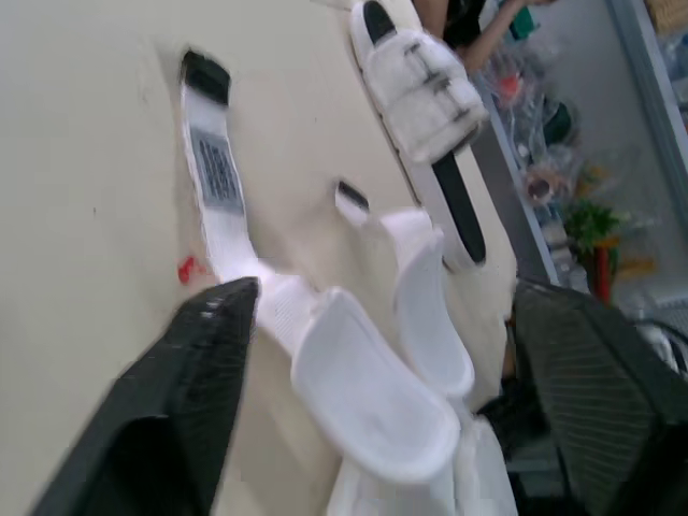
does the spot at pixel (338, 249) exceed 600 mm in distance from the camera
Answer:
no
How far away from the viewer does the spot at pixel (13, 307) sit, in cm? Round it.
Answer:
Depth: 11 cm.
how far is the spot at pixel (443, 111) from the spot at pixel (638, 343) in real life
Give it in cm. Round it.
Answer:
Around 33 cm, point to point.
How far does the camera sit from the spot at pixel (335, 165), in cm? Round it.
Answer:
Somewhere near 27 cm.
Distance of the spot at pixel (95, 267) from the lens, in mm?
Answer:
About 128 mm.
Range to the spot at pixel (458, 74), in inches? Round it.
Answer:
Approximately 14 in.
